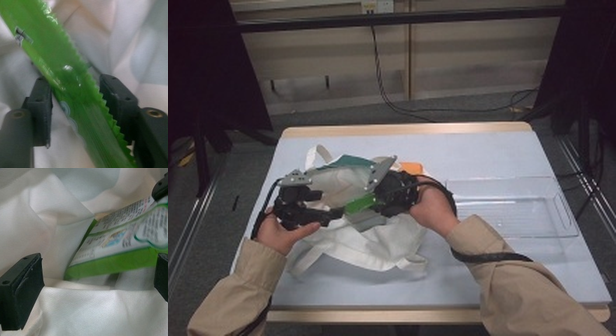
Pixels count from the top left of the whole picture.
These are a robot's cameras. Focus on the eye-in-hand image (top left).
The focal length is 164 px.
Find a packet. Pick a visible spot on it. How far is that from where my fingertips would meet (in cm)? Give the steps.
Where the fingertips would meet: at (74, 87), depth: about 11.2 cm
Packet: at (52, 52), depth: about 8.5 cm
Forward = object depth - fingertip depth = 8.5 - 11.2 = -2.7 cm
Right of the fingertips: about -1.3 cm
Down from the fingertips: about -2.0 cm
Straight-line distance = sqrt(forward^2 + right^2 + down^2) = sqrt((-2.7)^2 + (-1.3)^2 + (-2.0)^2) = 3.6 cm
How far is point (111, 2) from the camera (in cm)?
17.3
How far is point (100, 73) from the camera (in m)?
0.18
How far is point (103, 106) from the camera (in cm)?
7.6
